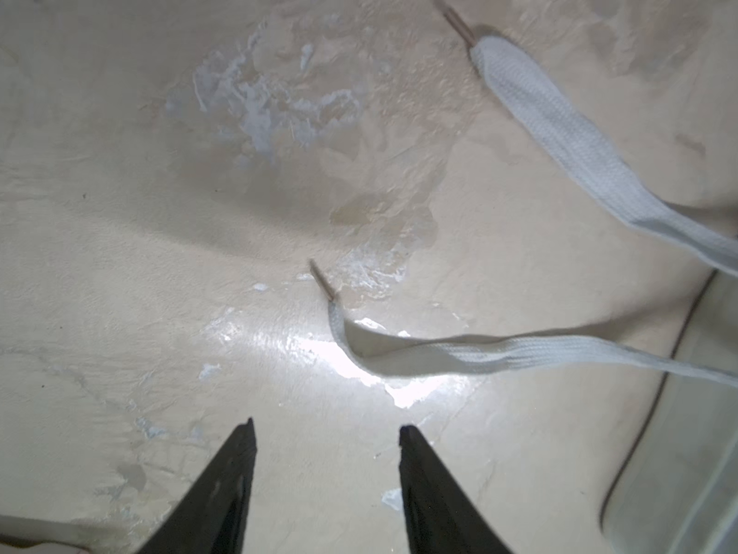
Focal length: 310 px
Q: what is the distance from camera to point 597,352 minus the distance to point 596,217
Measure in millimeters. No need to be exact.
A: Around 24mm, I think.
Q: How far does point 287,524 sit from point 362,181, in millimeters? No need to be exact.
A: Close to 196mm.
Q: Estimate the distance between the camera and point 362,181. Measure in millimeters. No need to be exact.
A: It's about 135mm away.
Q: Need depth of point 141,365 from the camera. Measure in millimeters. No need to be exact.
A: The depth is 143mm.
Q: Range to point 189,296, in millimeters? No need to be exact.
A: Estimated at 137mm.
Q: Which one is farther, camera-wise: point 193,247 or point 287,524?
A: Point 287,524 sits farther back.
